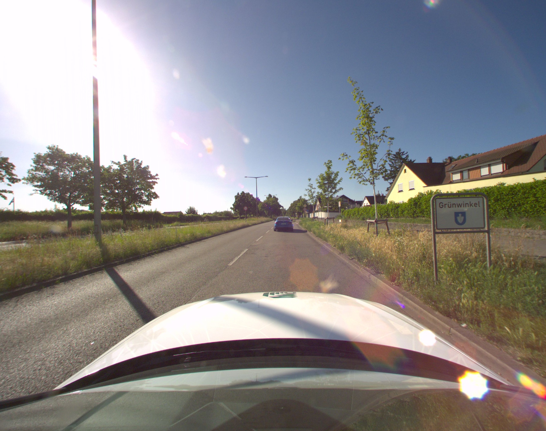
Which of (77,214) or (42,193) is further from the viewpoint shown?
(77,214)

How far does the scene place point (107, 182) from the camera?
104ft

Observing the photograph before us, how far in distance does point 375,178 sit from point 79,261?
10390 mm

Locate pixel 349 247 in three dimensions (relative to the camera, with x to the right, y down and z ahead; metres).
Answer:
(2.66, 1.20, 7.49)

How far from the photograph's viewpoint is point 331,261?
6738mm

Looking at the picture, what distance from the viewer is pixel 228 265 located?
6.26 metres

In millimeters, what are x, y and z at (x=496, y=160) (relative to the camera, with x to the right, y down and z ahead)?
(20624, -4966, 19209)

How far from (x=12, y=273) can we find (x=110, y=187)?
37.2 metres

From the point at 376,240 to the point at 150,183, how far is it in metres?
44.4

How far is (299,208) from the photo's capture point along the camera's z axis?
2590 inches

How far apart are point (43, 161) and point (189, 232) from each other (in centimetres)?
2822

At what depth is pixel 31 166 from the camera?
24534mm

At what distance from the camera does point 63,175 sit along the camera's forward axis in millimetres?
26221

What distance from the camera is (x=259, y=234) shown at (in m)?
16.5

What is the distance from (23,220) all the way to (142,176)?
1775cm

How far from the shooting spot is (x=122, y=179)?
34149 millimetres

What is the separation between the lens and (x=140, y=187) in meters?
36.3

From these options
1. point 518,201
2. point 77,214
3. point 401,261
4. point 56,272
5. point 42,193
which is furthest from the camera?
point 77,214

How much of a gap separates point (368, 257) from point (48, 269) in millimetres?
8085

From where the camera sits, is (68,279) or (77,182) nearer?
(68,279)

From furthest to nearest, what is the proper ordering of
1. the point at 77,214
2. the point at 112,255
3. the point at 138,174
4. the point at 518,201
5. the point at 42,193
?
the point at 77,214
the point at 138,174
the point at 42,193
the point at 518,201
the point at 112,255

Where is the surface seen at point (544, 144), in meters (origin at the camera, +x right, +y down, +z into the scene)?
(23.39, -6.02, 17.82)

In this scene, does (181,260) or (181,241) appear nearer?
(181,260)
